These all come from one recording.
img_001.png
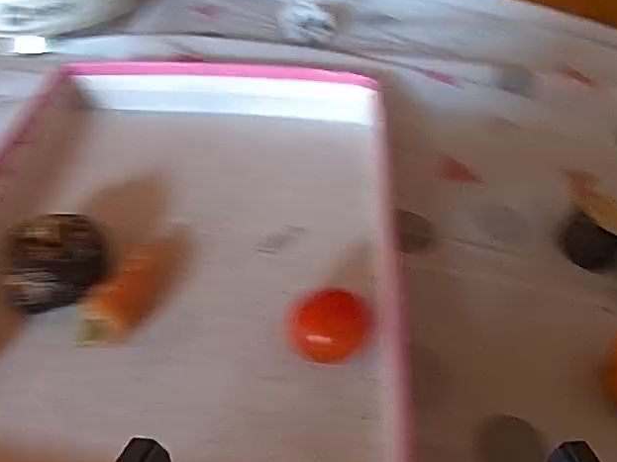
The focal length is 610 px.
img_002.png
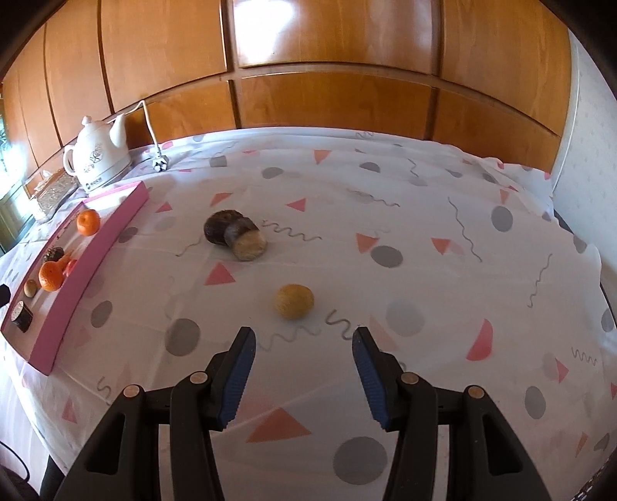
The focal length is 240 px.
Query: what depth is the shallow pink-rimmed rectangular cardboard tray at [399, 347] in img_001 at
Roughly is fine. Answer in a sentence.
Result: Along the camera's viewing axis, the shallow pink-rimmed rectangular cardboard tray at [399, 347] in img_001 is 0.20 meters out.
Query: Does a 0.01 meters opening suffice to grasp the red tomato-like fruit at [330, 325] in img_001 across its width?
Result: no
